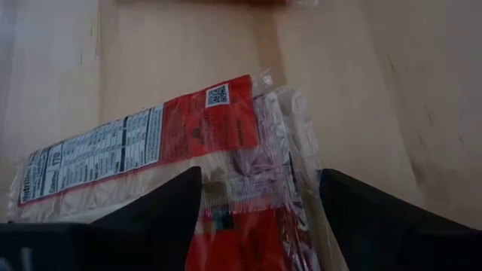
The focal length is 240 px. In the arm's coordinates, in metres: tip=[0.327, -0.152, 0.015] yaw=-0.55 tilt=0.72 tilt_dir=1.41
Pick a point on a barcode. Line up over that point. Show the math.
Barcode: at (218, 93)
Going straight down, the gripper lands at: (265, 180)
Gap right in the image ~ -0.017 m
Gap up in the image ~ 0.039 m
Image right, in the arm's axes = (cos(yaw), sin(yaw)) = (cos(-0.55), sin(-0.55)) = (0.853, -0.523)
Image up, in the arm's axes = (-sin(yaw), cos(yaw)) = (0.523, 0.853)
Move = gap right * image right + gap up * image up = -0.017 * (0.853, -0.523) + 0.039 * (0.523, 0.853) = (0.006, 0.042) m
Goal = tip + move = (0.327, -0.152) + (0.006, 0.042) = (0.333, -0.110) m
Length of the move = sqrt(0.006**2 + 0.042**2) = 0.042 m
Lined up to begin with (within 0.02 m)? 0.042 >= 0.02, so no
